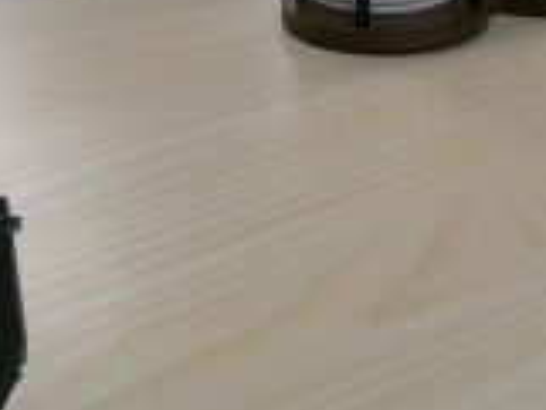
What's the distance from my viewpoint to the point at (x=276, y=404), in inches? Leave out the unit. 6.7
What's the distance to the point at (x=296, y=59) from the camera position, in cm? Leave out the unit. 33.3
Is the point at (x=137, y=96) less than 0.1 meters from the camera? No
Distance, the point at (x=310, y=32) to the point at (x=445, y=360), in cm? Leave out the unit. 20.5
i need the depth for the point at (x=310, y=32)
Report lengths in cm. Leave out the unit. 34.2
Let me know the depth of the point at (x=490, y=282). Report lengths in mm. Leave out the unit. 199
